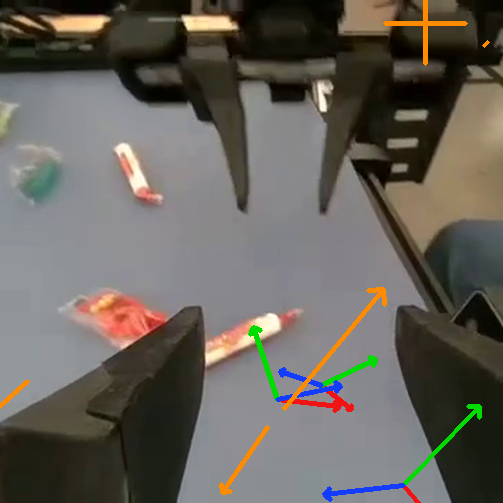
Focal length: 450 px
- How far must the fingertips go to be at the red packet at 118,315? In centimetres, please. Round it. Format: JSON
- {"value_cm": 18}
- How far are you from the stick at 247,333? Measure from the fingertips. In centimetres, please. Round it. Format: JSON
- {"value_cm": 15}
